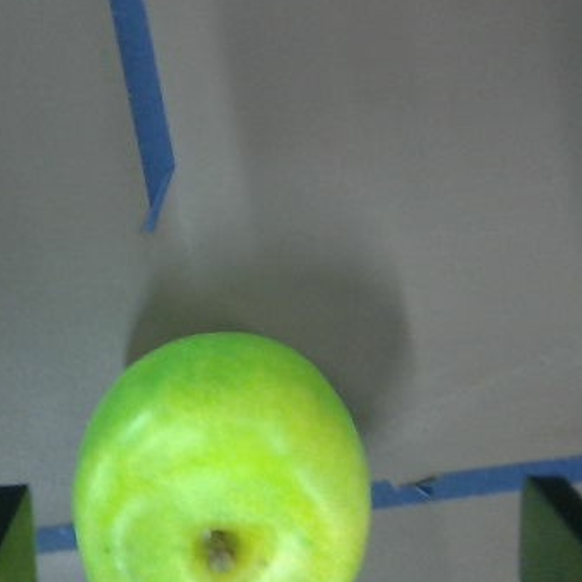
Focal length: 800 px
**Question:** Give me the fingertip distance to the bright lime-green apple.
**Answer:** Around 4.2 centimetres.

